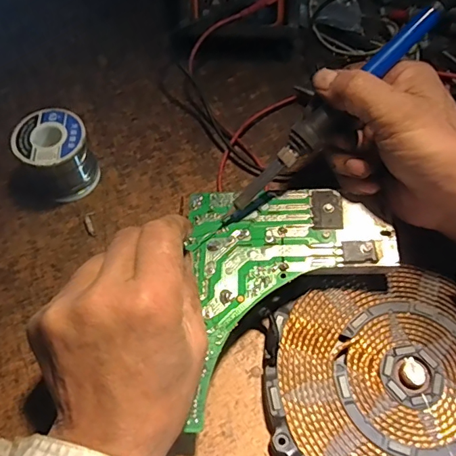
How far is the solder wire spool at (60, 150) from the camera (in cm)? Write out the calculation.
Edges: (27, 114), (90, 193)
Physical span across the view ≈ 7.7 cm
Apparent span = √((90 − 27)² + (193 − 114)²) = 101 px
Focal length ≈ 460 px
Depth = focal length × physical span ÷ apparent span = 460 × 7.7 ÷ 101 = 35.1 cm
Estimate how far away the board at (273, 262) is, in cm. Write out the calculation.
Edges: (198, 193), (198, 432)
Physical span across the view ≈ 15.4 cm
Apparent span = 432 − 193 = 239 px
Depth = focal length × physical span ÷ apparent span = 460 × 15.4 ÷ 239 = 29.6 cm
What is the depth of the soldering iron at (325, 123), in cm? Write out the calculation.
Edges: (434, 2), (224, 222)
Physical span across the view ≈ 19.9 cm
Apparent span = √((434 − 224)² + (222 − 2)²) = 304 px
Depth = focal length × physical span ÷ apparent span = 460 × 19.9 ÷ 304 = 30.1 cm
